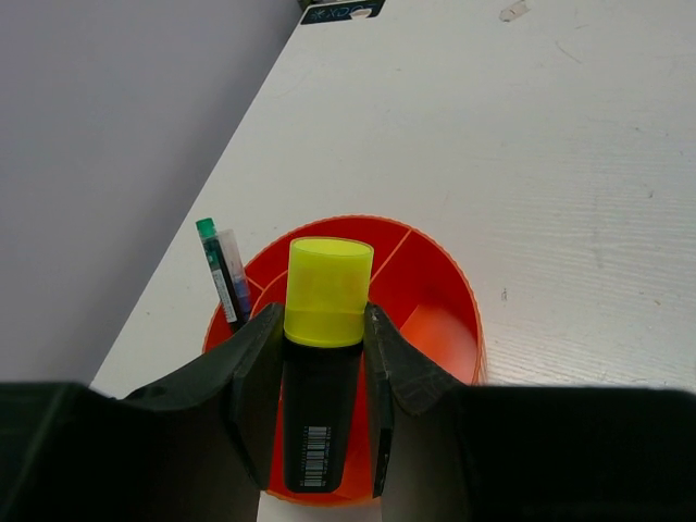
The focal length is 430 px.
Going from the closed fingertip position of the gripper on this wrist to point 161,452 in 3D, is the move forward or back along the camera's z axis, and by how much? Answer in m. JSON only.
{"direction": "back", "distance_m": 0.099}

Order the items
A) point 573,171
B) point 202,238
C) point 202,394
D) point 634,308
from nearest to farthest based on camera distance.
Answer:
point 202,394 < point 202,238 < point 634,308 < point 573,171

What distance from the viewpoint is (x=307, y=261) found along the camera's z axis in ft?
0.413

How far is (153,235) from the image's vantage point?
0.458 meters

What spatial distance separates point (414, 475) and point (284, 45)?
633 mm

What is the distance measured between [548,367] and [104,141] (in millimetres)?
416

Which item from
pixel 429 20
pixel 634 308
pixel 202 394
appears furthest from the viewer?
pixel 429 20

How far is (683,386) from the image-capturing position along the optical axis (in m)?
0.231

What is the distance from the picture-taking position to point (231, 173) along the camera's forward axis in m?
0.454

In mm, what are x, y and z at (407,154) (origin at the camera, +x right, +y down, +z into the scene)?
(60, -98, 379)

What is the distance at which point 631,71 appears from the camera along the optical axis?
337mm

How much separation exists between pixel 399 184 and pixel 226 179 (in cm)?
19.2

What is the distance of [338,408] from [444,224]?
22.3cm

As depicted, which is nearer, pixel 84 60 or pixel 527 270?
pixel 527 270

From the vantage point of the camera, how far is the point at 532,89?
0.363m

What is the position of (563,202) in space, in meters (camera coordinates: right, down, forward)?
(0.161, -0.045, 0.305)

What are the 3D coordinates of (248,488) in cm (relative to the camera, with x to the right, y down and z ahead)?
(-1.8, 4.3, 8.2)

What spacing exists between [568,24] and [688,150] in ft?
0.561

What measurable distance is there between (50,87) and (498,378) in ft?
1.358

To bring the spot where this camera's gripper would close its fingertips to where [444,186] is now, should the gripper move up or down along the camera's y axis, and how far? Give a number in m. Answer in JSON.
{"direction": "up", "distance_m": 0.081}

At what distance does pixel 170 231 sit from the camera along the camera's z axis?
473 mm

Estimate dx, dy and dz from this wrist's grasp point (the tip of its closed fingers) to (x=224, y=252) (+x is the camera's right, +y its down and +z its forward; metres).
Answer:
(-0.059, -0.024, 0.090)

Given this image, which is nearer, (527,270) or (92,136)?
(527,270)

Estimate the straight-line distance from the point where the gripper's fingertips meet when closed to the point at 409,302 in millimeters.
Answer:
131

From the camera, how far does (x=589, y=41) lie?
0.366m

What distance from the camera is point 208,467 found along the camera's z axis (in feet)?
0.198

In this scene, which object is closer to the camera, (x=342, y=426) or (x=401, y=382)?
(x=401, y=382)
